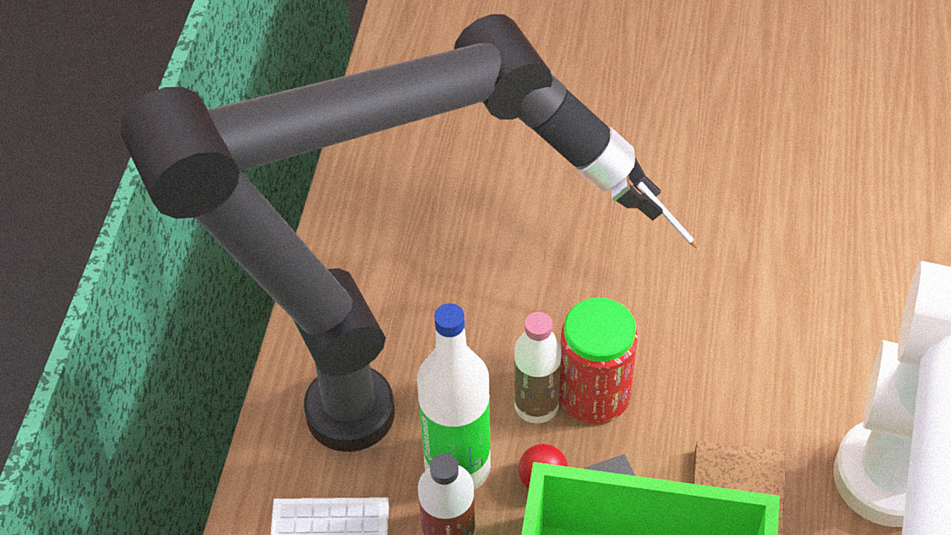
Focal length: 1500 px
check: width of the bottle near x=537, y=370 < 0.1 m?
a) Yes b) No
a)
Before the grasp: does the jar fit within a 0.05 m grip aperture?
a) No b) Yes
a)
What's the depth to the pencil?
a) 1.75 m b) 3.34 m
a)
Report the depth value at the jar.
a) 1.66 m b) 0.84 m c) 6.51 m d) 3.29 m
a)
